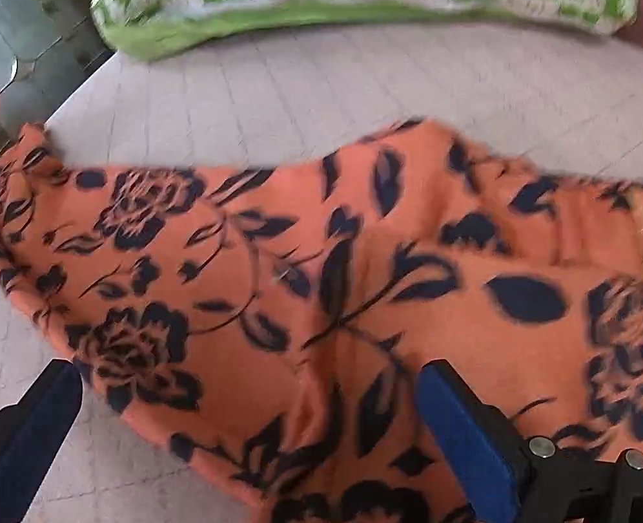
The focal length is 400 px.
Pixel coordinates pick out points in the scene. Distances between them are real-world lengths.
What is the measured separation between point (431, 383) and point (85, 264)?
0.195 meters

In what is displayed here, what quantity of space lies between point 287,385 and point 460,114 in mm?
192

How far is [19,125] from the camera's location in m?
0.561

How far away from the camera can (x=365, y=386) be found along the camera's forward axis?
0.128 meters

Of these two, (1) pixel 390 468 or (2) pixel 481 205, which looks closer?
(1) pixel 390 468

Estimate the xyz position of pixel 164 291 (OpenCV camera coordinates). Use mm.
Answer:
(-76, 15, 184)

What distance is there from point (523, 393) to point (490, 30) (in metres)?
0.302

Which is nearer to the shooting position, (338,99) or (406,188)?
(406,188)

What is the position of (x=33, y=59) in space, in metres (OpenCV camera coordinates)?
(-0.533, -0.394, 0.538)

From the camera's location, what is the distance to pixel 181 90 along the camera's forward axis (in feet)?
0.984

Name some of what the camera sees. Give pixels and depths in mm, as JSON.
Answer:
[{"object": "orange black-flowered cloth garment", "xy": [377, 308], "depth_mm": 140}]

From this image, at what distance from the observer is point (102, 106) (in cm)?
31.7

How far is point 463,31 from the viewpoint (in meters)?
0.283

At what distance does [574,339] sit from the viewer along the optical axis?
0.116 m

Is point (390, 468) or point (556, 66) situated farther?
point (556, 66)

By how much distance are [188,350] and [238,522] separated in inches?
3.04

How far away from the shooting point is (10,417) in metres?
0.064

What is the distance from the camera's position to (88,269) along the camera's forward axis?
19.9 cm
